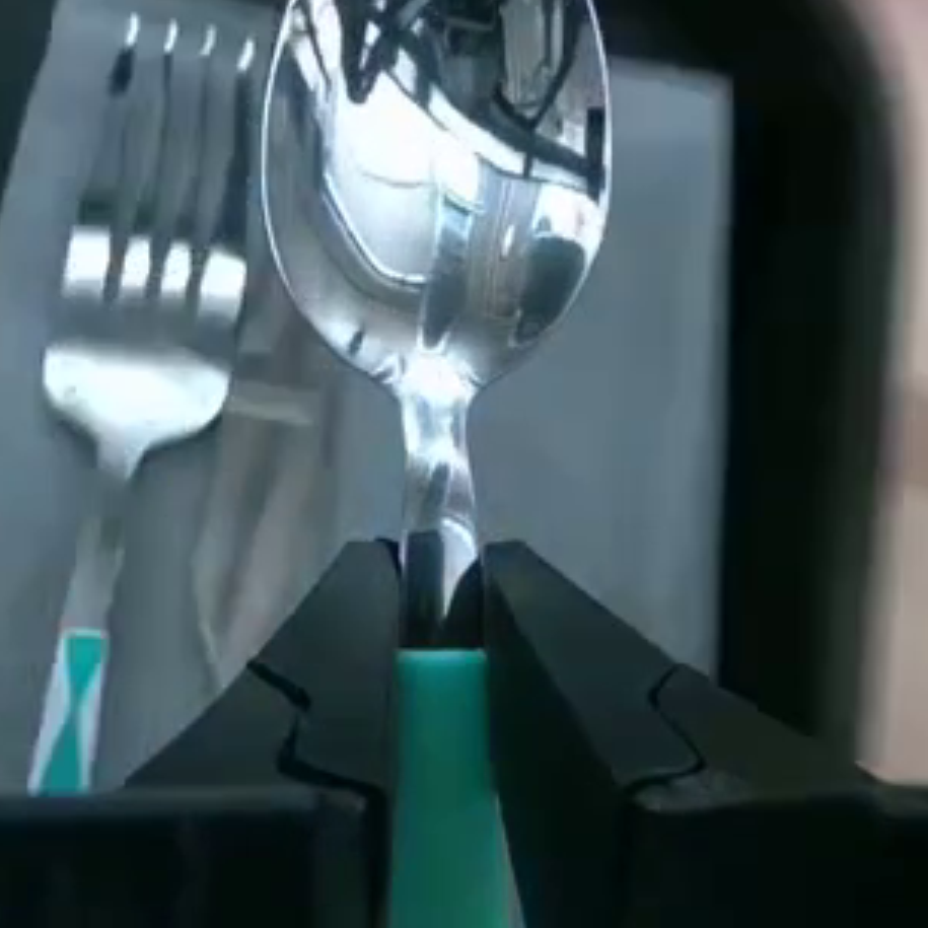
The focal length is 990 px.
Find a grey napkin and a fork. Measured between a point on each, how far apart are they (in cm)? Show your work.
Grey napkin: pixel (643, 281), depth ≈ 18.1 cm
Fork: pixel (126, 342), depth ≈ 16.8 cm
Gap across the image ≈ 9.2 cm
Depth gap = 18.1 - 16.8 = 1.3 cm
Straight-line distance = √(gap across the image² + depth gap²) = √(9.2² + 1.3²) = 9.3 cm
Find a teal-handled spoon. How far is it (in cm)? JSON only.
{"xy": [439, 159], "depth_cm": 11.8}
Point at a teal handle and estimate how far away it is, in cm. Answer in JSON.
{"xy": [448, 798], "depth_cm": 9.7}
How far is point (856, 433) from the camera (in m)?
0.179
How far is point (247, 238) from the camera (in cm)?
17.3
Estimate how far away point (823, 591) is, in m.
0.171
